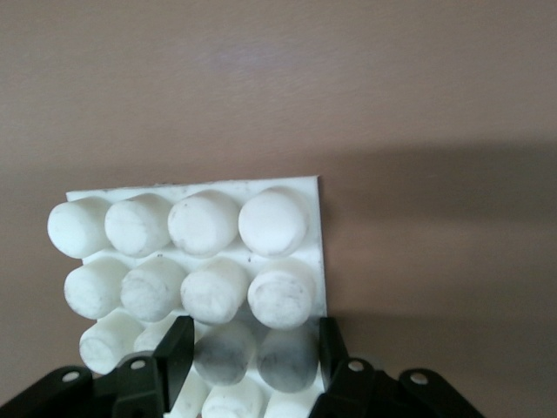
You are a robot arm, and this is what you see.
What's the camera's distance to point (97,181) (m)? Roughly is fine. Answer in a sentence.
Seen from the camera, point (97,181) lies at a depth of 0.17 meters.
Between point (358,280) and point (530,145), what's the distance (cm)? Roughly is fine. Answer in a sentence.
Between point (358,280) and point (530,145), the distance is 8 centimeters.
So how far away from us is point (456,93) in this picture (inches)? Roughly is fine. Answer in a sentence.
The camera sees point (456,93) at a depth of 5 inches.
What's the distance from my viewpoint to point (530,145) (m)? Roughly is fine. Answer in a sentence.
The distance between the lens and point (530,145) is 0.12 meters.
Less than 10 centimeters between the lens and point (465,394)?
no
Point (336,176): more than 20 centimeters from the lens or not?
no
